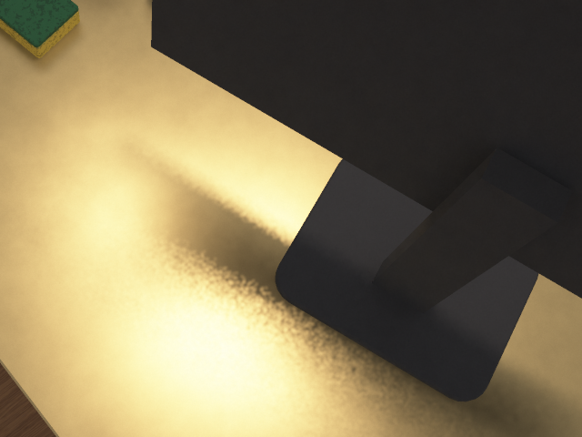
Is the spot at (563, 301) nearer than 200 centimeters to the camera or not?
yes

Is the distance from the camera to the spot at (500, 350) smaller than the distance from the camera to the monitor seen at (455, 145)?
no

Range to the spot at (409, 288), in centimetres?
75

